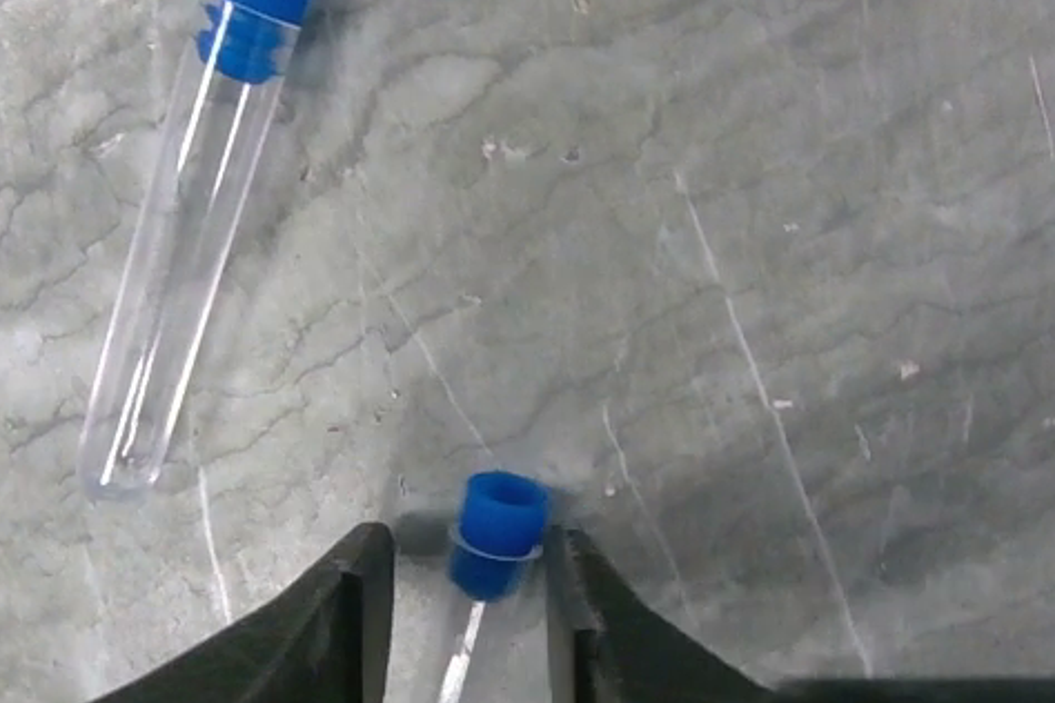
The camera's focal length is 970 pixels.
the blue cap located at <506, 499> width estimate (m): 0.013
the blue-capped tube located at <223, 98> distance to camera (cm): 13.4
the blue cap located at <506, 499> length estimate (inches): 0.8
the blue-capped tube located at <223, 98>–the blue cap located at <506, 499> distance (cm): 7.0
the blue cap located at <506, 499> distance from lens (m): 0.147
